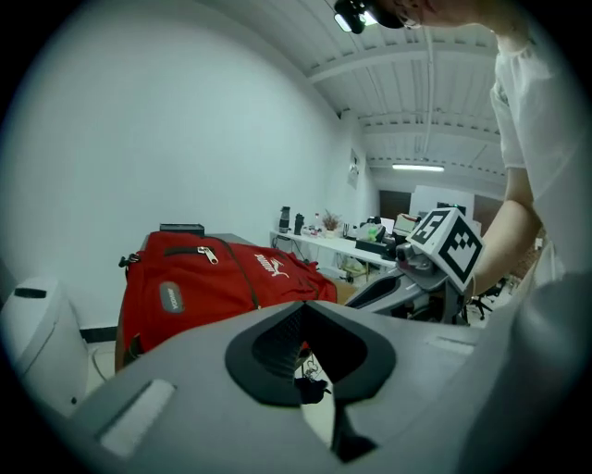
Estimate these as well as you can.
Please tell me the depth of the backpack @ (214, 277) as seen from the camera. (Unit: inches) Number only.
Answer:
7.4
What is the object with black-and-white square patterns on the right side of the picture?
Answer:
It is a white cube with black-and-white marker patterns, mounted on a gripper.
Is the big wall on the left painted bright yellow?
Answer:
No, the wall is a pale, whitish color.
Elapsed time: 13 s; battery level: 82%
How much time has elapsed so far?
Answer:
13 seconds have elapsed.
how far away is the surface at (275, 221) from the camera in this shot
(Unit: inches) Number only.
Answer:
54.1
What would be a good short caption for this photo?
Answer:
Red Puma bag in a white workspace
